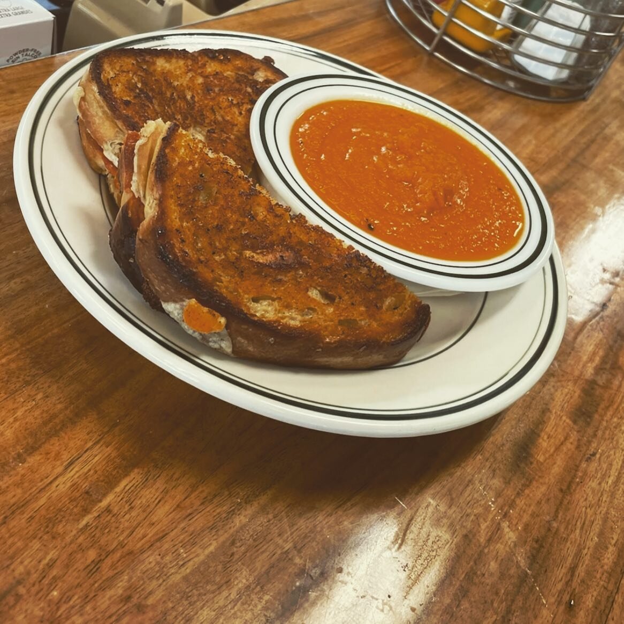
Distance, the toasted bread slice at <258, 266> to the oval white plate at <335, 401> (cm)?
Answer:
roughly 7.2 cm
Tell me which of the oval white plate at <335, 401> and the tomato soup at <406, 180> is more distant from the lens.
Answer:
the tomato soup
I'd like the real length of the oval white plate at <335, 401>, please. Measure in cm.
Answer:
roughly 24.7 cm
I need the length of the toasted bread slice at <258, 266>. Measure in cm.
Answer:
roughly 14.2 cm
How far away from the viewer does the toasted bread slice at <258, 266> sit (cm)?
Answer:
roughly 39.7 cm
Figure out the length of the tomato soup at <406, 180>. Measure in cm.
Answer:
roughly 13.4 cm
